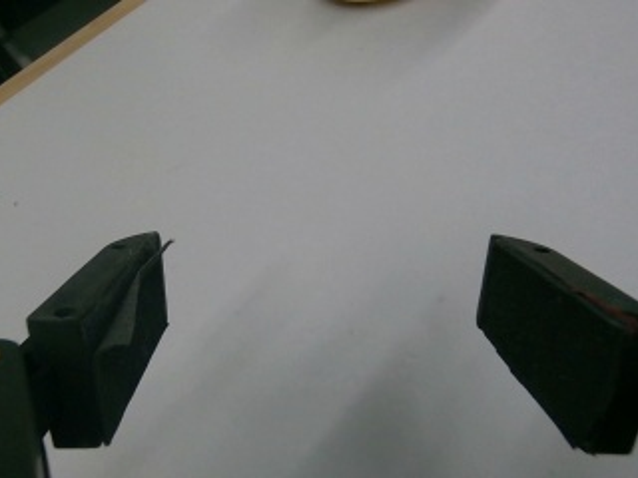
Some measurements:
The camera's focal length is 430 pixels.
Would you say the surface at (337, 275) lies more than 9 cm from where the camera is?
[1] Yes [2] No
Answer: 1
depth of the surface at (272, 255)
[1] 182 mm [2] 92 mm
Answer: 1
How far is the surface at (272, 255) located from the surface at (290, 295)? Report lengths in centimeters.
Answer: 2.2 cm.
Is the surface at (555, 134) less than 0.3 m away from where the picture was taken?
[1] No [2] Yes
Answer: 2
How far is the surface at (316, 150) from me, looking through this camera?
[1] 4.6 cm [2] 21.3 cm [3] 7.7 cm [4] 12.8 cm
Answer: 2
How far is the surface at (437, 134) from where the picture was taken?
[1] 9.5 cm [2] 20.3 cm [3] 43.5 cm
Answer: 2
